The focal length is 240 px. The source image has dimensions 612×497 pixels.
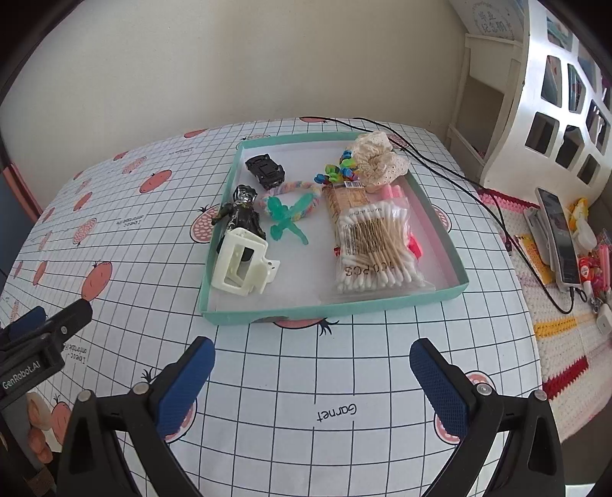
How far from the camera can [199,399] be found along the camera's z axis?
15.6 cm

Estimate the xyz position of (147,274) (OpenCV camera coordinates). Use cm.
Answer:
(-19.0, 0.5, 22.7)

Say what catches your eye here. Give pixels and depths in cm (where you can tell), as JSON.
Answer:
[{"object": "phone", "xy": [559, 233]}, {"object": "shallow teal cardboard tray", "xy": [333, 308], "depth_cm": 17.4}, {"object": "white plastic clip", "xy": [245, 268]}, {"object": "cream crocheted scrunchie", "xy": [377, 161], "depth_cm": 27.8}, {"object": "small black toy car", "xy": [266, 170], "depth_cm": 27.2}]

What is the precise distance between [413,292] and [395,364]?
59mm

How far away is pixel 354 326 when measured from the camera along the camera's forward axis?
19.0 cm

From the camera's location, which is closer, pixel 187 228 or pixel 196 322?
pixel 196 322

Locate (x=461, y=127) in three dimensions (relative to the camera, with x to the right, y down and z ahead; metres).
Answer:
(0.387, -0.365, 0.427)

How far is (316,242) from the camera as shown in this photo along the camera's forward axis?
0.24 metres

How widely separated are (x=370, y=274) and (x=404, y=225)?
5.3 cm

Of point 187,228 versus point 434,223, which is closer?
point 434,223

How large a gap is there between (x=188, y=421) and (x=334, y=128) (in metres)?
0.51

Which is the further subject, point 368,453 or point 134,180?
point 134,180

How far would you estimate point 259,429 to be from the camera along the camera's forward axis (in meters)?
0.14

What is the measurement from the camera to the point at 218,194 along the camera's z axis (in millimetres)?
298

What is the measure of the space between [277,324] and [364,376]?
8.4cm

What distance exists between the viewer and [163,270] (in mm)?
230

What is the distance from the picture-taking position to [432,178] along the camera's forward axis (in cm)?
30.8

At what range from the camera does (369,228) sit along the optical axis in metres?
0.18
